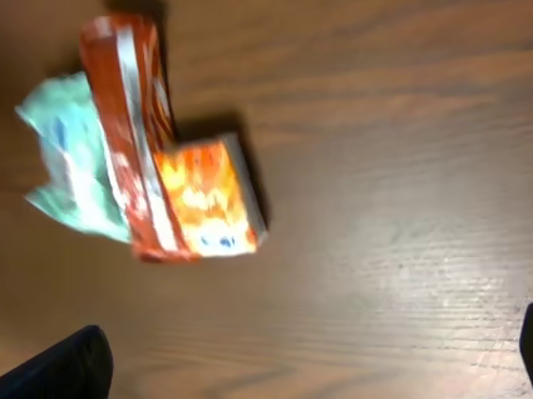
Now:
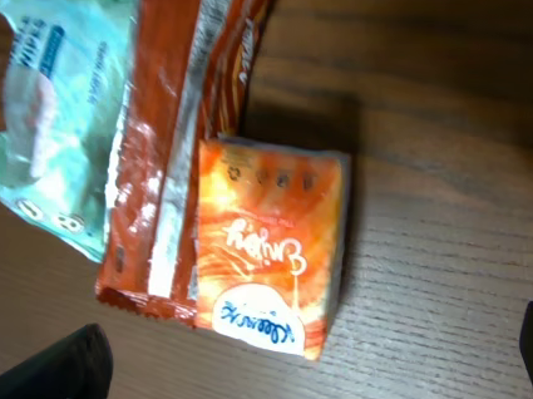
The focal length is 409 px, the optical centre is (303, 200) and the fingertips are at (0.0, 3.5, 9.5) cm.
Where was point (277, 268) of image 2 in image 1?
[215, 208]
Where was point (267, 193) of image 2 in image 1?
[193, 171]
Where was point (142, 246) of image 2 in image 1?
[147, 223]
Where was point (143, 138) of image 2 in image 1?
[122, 162]
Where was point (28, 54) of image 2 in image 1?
[49, 140]
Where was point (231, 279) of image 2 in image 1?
[197, 222]
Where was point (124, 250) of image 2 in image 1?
[140, 229]
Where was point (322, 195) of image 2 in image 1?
[219, 161]
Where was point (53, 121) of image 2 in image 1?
[75, 170]
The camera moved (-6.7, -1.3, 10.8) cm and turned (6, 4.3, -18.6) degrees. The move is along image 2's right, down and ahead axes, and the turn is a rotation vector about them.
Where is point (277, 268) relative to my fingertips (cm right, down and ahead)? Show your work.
In image 1: (215, 208)
Lens distortion: small
Corrected for the turn = (215, 208) rotated by (-6, -4.3, 18.6) degrees = (178, 217)
Disparity in x = 178 - 277 = -99 px
Pixels from centre = 178 - 303 = -125 px
Depth = (focal length * move right - pixels from centre * move ahead) / disparity = (409 * (-6.7) - (-125) * 10.8) / (-99) = (-2740.3 - (-1350)) / (-99) = -1390.3 / (-99) = 14.0 cm
Right of the camera = (x - centre x) * depth / focal length = (277 - 303) * 14.0 / 409 = -0.9 cm
Down from the camera = (y - centre y) * depth / focal length = (268 - 200) * 14.0 / 409 = 2.3 cm
From the fingertips = (right, down, depth) - fingertips = (-0.9, 2.3, 14.0) - (0.0, 3.5, 9.5) = (-0.9, -1.2, 4.5) cm
Between the fingers? no
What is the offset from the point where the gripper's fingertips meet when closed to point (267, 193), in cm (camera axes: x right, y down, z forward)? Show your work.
In image 1: (193, 171)
Lens distortion: small
Corrected for the turn = (193, 171) rotated by (-6, -4.3, 18.6) degrees = (169, 174)
Disparity in x = 169 - 267 = -98 px
Pixels from centre = 169 - 303 = -134 px
Depth = (focal length * move right - pixels from centre * move ahead) / disparity = (409 * (-6.7) - (-134) * 10.8) / (-98) = (-2740.3 - (-1447.2)) / (-98) = -1293.1 / (-98) = 13.2 cm
Right of the camera = (x - centre x) * depth / focal length = (267 - 303) * 13.2 / 409 = -1.2 cm
Down from the camera = (y - centre y) * depth / focal length = (193 - 200) * 13.2 / 409 = -0.2 cm
From the fingertips = (right, down, depth) - fingertips = (-1.2, -0.2, 13.2) - (0.0, 3.5, 9.5) = (-1.2, -3.7, 3.7) cm
Between the fingers? no
